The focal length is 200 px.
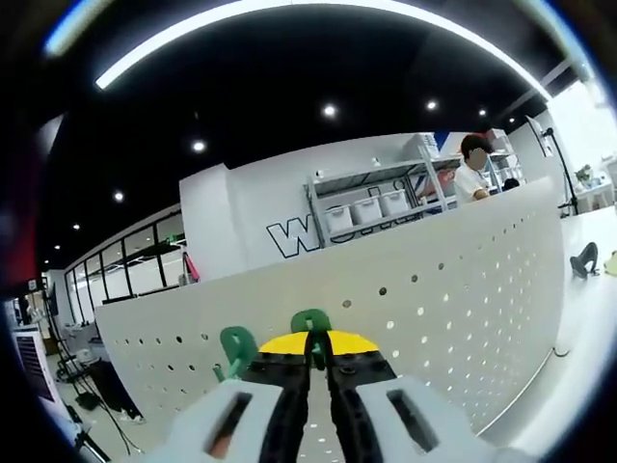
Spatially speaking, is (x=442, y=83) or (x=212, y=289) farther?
(x=442, y=83)

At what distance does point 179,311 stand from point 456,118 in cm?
461.9

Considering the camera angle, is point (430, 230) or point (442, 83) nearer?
point (430, 230)

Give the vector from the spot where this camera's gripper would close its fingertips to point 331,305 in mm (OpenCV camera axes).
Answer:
(14, -6, 1)

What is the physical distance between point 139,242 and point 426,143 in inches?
202.02

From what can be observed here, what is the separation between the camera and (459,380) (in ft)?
0.40

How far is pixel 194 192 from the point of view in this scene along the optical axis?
2.29 meters

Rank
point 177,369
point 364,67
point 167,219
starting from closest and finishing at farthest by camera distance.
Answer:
point 177,369 < point 364,67 < point 167,219

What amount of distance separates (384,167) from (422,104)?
1.74 metres

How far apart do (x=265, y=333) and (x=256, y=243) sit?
250.2cm

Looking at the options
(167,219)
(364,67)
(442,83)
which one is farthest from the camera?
(167,219)

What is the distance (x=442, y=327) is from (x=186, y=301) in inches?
7.70

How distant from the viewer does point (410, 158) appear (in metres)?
2.58

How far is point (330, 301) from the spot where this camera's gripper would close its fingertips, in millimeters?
16

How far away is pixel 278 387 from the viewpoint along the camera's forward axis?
0.05 m

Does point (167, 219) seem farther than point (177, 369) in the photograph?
Yes

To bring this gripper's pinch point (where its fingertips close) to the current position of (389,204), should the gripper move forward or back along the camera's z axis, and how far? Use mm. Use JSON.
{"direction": "forward", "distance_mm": 1934}

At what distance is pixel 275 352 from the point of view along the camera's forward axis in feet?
0.26

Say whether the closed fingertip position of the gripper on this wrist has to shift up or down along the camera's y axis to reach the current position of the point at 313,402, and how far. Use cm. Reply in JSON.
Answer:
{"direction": "down", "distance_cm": 7.6}

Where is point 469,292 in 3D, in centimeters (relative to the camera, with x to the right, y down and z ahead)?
(13.1, 4.8, 13.0)

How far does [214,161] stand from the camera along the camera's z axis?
102.59 inches

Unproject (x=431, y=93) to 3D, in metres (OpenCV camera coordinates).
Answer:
(1.871, -2.274, 2.232)

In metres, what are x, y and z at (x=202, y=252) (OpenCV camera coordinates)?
(-1.342, 0.193, 2.209)

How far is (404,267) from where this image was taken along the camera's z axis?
12.9cm

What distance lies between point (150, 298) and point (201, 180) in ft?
8.82

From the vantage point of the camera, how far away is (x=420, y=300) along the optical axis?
128 mm

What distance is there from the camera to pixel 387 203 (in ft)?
6.75
